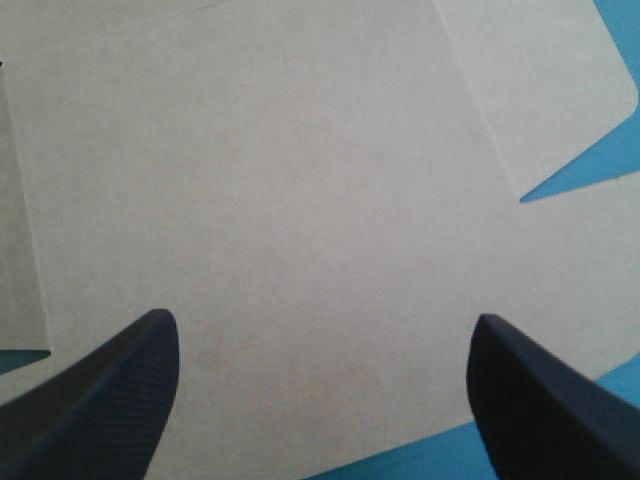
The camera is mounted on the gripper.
The spot at pixel (67, 402) is how far from the camera in m? Leave out the unit. -> 0.078
how far away is the spot at pixel (491, 298) from the camera in this shot
I need it in m. Leave out the unit. -> 0.274
How far is the spot at pixel (400, 407) to the spot at pixel (449, 383) in m? Leave out the unit. -> 0.029
I want to know how far the spot at pixel (445, 391) is from the camera. I need it in m. Leave out the unit. -> 0.264
Along the viewing direction, how far away is the spot at pixel (88, 248) in m? Leave out the unit. -> 0.282
Depth of the spot at pixel (449, 383) from the viewer in m? Leave out the unit. -> 0.264
